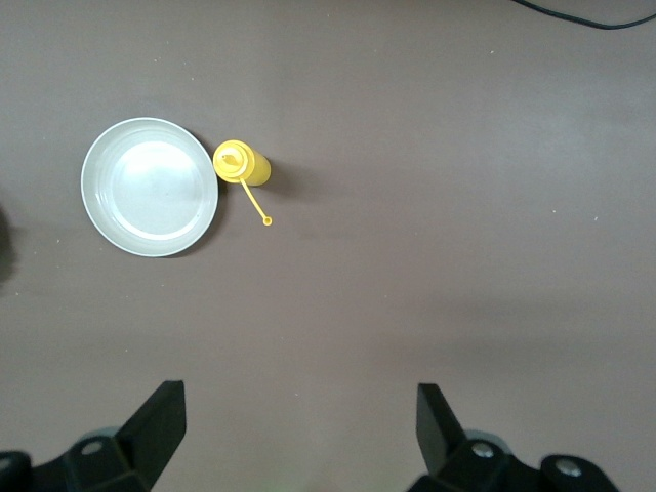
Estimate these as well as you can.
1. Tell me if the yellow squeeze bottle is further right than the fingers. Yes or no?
no
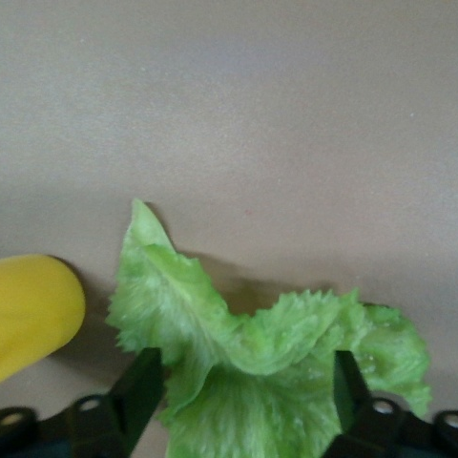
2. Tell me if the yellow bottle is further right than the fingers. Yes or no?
no
